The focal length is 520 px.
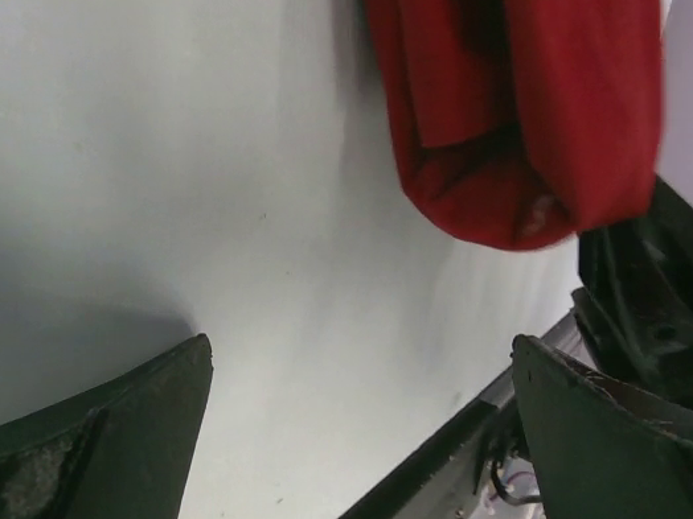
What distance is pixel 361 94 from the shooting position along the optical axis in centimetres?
17.3

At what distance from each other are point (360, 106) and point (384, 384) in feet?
0.469

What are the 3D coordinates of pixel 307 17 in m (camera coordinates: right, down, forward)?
(-0.011, -0.067, 0.144)

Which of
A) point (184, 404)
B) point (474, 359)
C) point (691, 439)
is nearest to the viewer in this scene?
point (691, 439)

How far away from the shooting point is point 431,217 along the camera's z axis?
177 mm

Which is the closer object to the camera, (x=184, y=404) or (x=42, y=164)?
(x=42, y=164)

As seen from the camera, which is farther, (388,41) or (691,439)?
(388,41)

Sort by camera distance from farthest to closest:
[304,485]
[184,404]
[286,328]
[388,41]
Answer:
[304,485] > [286,328] > [388,41] > [184,404]

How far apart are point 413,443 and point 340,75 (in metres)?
0.237

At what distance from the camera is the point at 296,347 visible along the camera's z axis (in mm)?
188

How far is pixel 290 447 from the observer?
8.09 inches

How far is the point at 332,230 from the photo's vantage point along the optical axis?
7.22 inches

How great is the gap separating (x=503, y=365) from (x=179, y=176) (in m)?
0.382

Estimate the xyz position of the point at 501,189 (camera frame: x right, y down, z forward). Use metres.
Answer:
(0.050, -0.023, 0.166)

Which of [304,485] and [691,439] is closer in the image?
[691,439]

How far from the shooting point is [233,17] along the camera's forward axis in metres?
0.126

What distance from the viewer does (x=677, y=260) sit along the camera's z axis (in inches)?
7.61

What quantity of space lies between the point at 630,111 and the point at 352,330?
0.430 feet

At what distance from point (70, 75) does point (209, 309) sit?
69 mm

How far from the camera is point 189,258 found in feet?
0.449

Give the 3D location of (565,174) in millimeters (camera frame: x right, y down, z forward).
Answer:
(67, -26, 155)

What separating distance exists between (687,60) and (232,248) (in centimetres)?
71.4

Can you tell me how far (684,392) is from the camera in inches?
6.76
